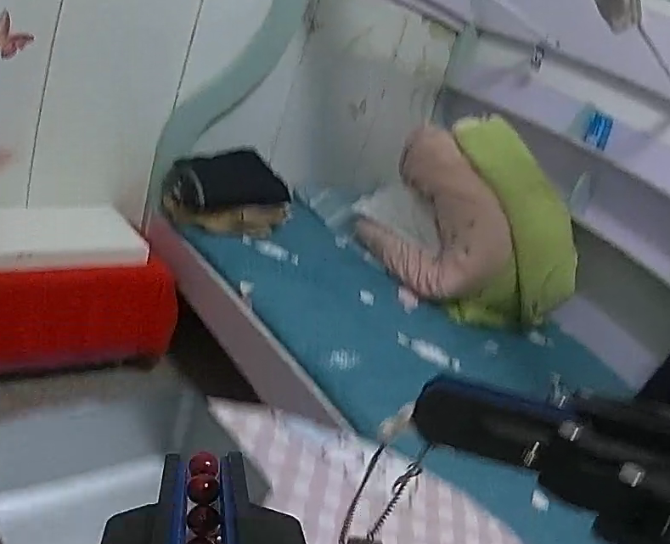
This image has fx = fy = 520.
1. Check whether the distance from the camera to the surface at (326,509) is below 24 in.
yes
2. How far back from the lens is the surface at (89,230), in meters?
1.304 m
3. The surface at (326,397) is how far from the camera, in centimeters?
99.4 cm
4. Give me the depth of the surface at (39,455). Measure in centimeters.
22.5 cm
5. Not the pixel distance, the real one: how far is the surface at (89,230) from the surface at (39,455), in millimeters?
1210 mm
